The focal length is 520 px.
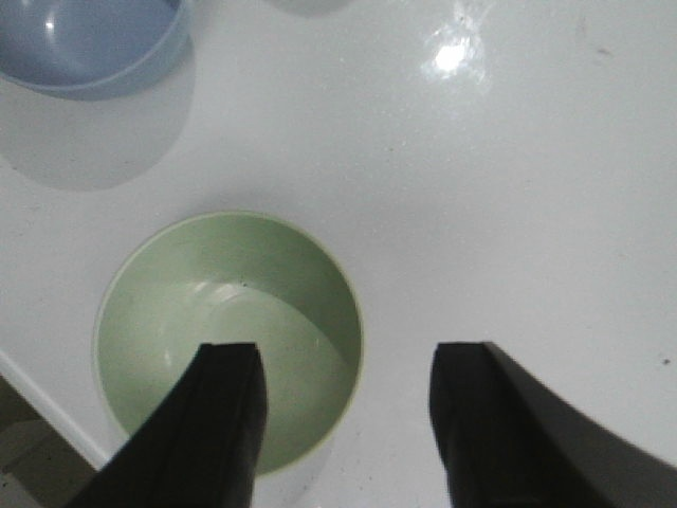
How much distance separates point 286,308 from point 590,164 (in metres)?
0.205

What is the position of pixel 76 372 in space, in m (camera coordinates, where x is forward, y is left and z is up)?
(0.307, 0.151, -0.076)

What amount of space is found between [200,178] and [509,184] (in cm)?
19.0

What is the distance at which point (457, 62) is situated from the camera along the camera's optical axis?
333mm

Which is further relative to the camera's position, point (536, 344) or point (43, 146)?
point (43, 146)

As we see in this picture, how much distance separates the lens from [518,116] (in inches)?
12.86

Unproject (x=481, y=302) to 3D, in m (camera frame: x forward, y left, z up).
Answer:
(0.310, -0.087, -0.036)

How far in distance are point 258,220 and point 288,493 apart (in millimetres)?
157

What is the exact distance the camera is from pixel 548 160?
32.2 cm

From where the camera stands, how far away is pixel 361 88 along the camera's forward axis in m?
0.331

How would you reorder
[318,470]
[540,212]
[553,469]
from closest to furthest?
1. [553,469]
2. [318,470]
3. [540,212]

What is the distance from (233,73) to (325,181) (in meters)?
0.092

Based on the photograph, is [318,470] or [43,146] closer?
[318,470]

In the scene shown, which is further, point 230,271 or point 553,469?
point 230,271

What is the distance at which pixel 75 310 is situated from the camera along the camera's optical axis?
0.312 m

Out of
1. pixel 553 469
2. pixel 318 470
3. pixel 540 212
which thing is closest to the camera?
pixel 553 469

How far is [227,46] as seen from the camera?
1.100ft

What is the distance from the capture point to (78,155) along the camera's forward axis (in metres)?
0.327

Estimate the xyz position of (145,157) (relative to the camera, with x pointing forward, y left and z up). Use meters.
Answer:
(0.326, 0.118, 0.053)

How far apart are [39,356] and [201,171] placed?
0.144m

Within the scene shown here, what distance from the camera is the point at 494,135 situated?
32.5 cm

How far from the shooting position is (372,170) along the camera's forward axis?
0.323 metres

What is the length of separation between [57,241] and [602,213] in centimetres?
33.0
